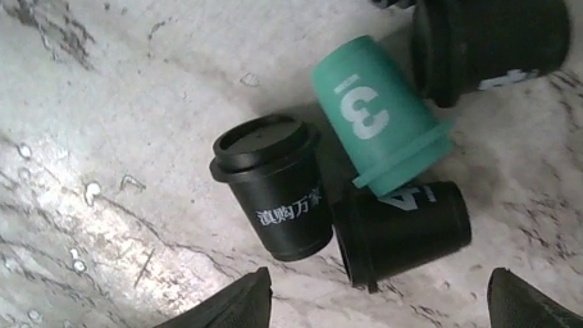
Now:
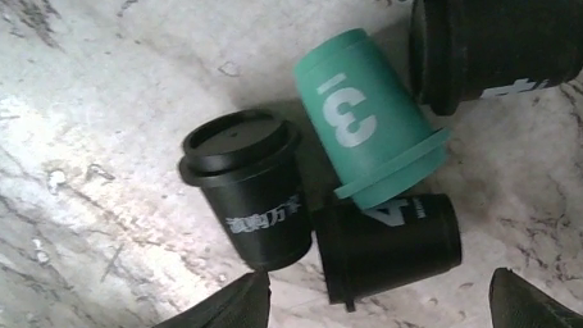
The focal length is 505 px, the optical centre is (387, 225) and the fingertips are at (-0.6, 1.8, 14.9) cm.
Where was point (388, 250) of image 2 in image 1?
[403, 236]
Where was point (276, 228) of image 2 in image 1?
[300, 219]
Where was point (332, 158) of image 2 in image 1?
[349, 151]
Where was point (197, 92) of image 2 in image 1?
[221, 103]
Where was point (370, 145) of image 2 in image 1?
[384, 136]
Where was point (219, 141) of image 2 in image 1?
[247, 142]
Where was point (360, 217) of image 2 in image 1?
[377, 204]
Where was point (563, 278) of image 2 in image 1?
[564, 255]
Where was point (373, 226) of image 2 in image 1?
[389, 213]
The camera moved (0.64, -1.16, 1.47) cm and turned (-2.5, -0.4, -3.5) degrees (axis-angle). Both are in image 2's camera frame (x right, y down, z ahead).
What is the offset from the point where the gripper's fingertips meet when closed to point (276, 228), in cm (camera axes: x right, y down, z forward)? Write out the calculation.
Match in image 1: (300, 219)
Lens distortion: small
Corrected for the turn = (300, 219) rotated by (2.5, 0.4, 3.5) degrees = (305, 192)
Shift in y = 192 - 228 = -36 px
Pixels from centre = 192 - 225 = -33 px
Depth = (focal length * move down - pixels from centre * move ahead) / shift = (505 * (-1.16) - (-33) * 1.47) / (-36) = (-585.8 - (-48.51)) / (-36) = -537.29 / (-36) = 14.9 cm
Right of the camera = (x - centre x) * depth / focal length = (276 - 387) * 14.9 / 505 = -3.3 cm
Down from the camera = (y - centre y) * depth / focal length = (228 - 225) * 14.9 / 505 = 0.1 cm
From the fingertips = (right, down, depth) - fingertips = (-3.3, 0.1, 14.9) - (-0.6, 1.8, 14.9) = (-2.7, -1.7, 0.0) cm
If I closed now, would that point be between the fingertips? maybe
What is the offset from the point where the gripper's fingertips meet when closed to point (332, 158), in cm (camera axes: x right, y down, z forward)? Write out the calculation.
Match in image 1: (349, 151)
Lens distortion: small
Corrected for the turn = (349, 151) rotated by (2.5, 0.4, 3.5) degrees = (358, 126)
Shift in y = 126 - 158 = -32 px
Pixels from centre = 126 - 225 = -99 px
Depth = (focal length * move down - pixels from centre * move ahead) / shift = (505 * (-1.16) - (-99) * 1.47) / (-32) = (-585.8 - (-145.53)) / (-32) = -440.27 / (-32) = 13.8 cm
Right of the camera = (x - centre x) * depth / focal length = (332 - 387) * 13.8 / 505 = -1.5 cm
Down from the camera = (y - centre y) * depth / focal length = (158 - 225) * 13.8 / 505 = -1.8 cm
From the fingertips = (right, down, depth) - fingertips = (-1.5, -1.8, 13.8) - (-0.6, 1.8, 14.9) = (-0.9, -3.6, -1.1) cm
If I closed now, would that point be between the fingertips? no
